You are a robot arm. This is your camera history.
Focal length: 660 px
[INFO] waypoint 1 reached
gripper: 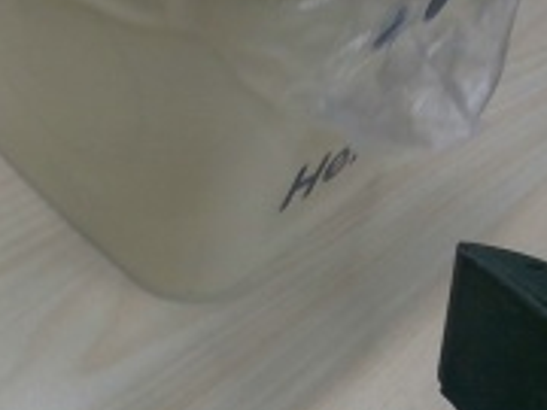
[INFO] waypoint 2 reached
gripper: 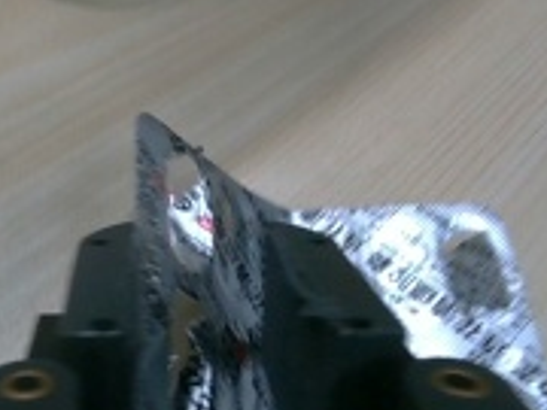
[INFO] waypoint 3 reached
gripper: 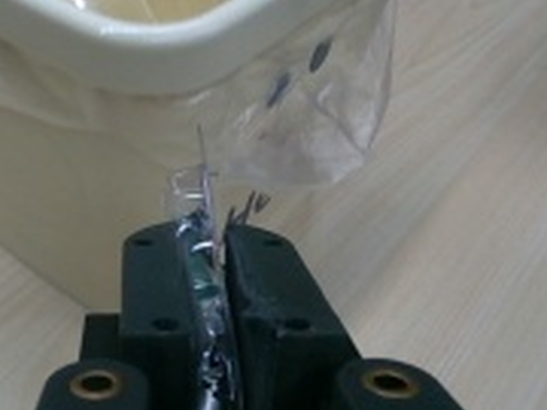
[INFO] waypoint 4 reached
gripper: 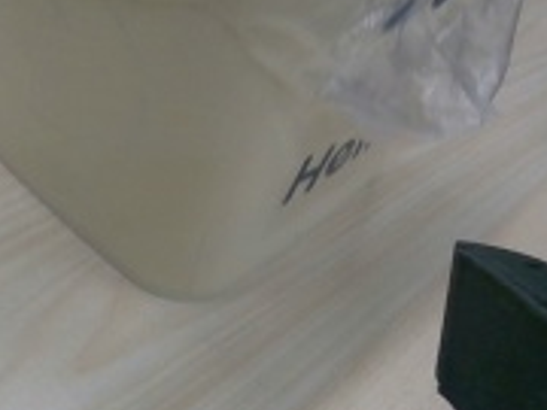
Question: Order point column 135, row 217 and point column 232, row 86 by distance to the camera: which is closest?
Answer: point column 232, row 86

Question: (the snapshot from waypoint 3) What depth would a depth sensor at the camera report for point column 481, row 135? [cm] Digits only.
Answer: 39.4

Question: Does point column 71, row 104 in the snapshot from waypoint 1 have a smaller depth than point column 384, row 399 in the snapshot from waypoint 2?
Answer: nope

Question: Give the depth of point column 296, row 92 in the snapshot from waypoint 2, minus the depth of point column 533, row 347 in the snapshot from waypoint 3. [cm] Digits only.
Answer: -12.8

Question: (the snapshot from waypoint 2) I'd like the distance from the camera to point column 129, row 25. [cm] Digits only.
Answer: 16.6

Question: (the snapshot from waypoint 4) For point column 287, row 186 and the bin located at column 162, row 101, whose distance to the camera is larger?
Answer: point column 287, row 186

